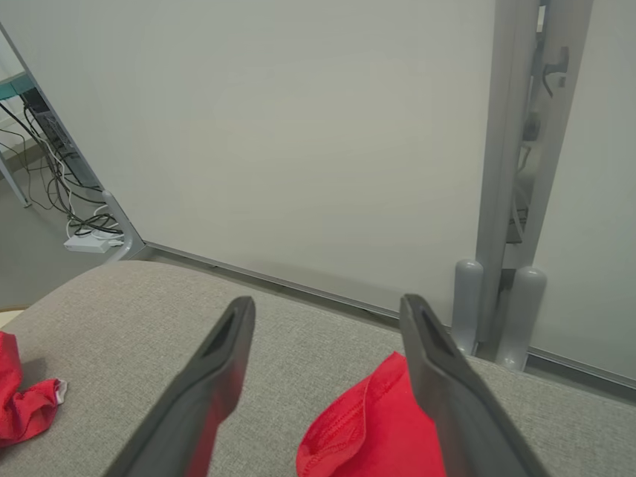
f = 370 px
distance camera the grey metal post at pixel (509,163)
15.7 inches, roughly.
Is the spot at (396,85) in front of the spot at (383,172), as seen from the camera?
Yes.
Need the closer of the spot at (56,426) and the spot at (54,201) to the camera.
The spot at (56,426), I think.
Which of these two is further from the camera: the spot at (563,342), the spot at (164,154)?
The farther one is the spot at (164,154).
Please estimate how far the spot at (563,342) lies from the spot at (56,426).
I get 23.2 inches.
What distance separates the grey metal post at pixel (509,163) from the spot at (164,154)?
About 24.9 inches.
